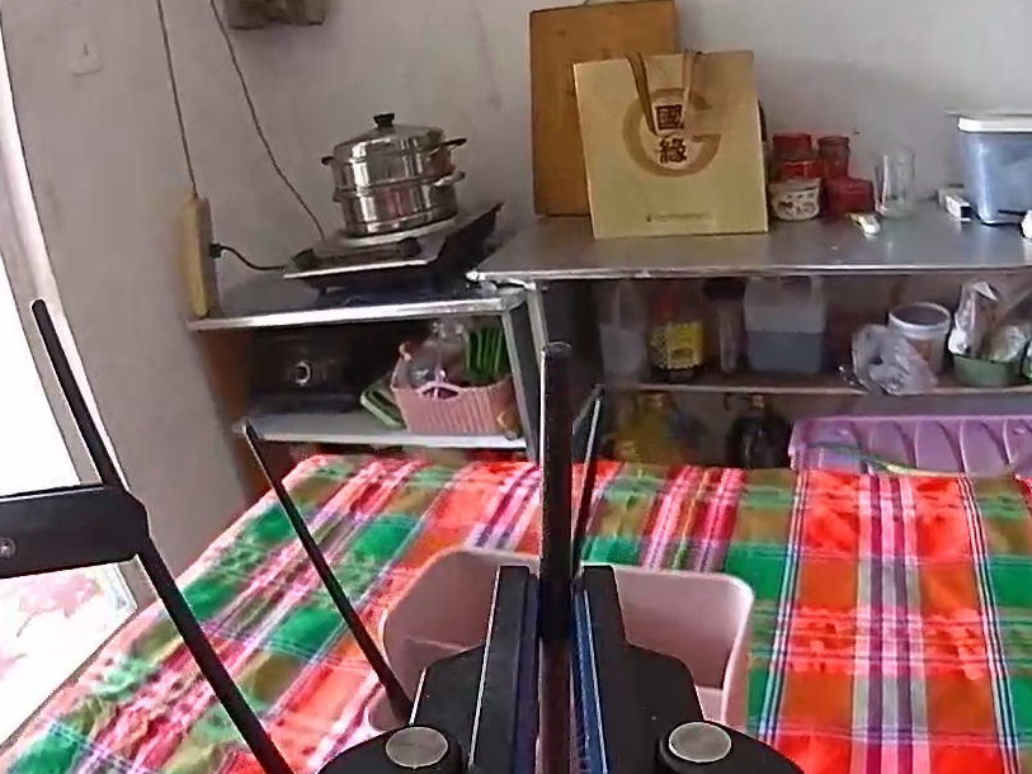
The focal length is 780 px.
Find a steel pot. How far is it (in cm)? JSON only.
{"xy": [392, 175], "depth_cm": 142.0}
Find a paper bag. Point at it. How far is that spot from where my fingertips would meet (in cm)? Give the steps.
Where the fingertips would meet: at (551, 610), depth: about 12.9 cm
Paper bag: at (667, 124), depth: about 126.8 cm
Forward = object depth - fingertip depth = 126.8 - 12.9 = 113.9 cm
Right of the fingertips: about 20.7 cm
Down from the fingertips: about -49.7 cm
Total distance = sqrt(forward^2 + right^2 + down^2) = sqrt(113.9^2 + 20.7^2 + (-49.7)^2) = 126.0 cm
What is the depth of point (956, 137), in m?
1.341
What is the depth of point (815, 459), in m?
1.355
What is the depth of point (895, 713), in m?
0.380
